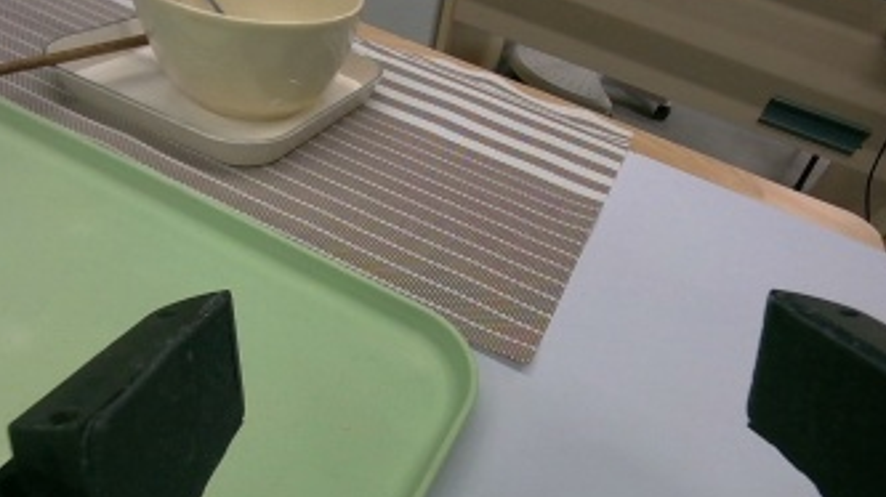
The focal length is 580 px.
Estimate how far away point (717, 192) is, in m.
0.39
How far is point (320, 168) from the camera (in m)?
0.31
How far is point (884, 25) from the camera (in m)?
1.09
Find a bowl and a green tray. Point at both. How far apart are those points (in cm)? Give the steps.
Bowl: at (254, 59), depth ~ 28.2 cm
Green tray: at (46, 240), depth ~ 22.7 cm
Offset across the image ~ 11.2 cm
Depth offset = 28.2 - 22.7 = 5.5 cm
Total distance = sqrt(offset across the image**2 + depth offset**2) = sqrt(11.2**2 + 5.5**2) = 12.5 cm
